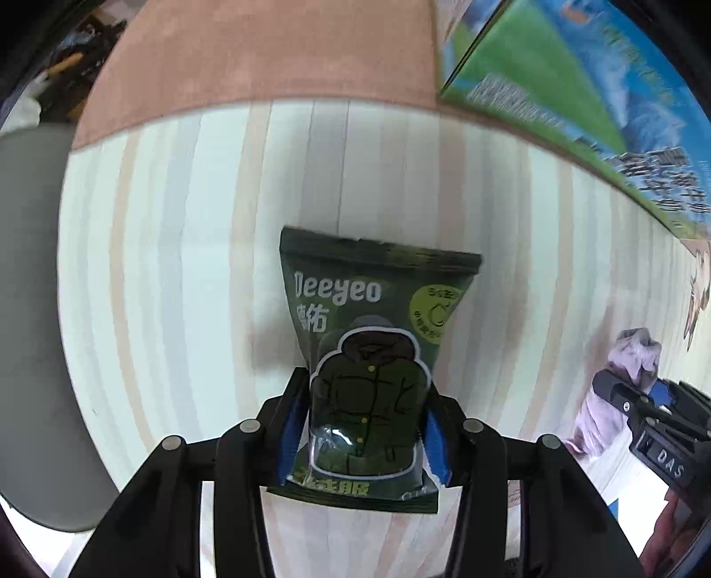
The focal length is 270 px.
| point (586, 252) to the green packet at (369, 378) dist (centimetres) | 13.9 |
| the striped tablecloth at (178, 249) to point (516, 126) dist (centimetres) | 17.2 |
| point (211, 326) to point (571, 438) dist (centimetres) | 24.1 |
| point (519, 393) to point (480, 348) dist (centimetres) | 4.1 |
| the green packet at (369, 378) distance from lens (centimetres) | 8.4 |
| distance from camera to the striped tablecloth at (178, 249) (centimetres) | 9.8 |
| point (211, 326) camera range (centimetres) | 10.5 |
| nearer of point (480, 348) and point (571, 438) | point (480, 348) |
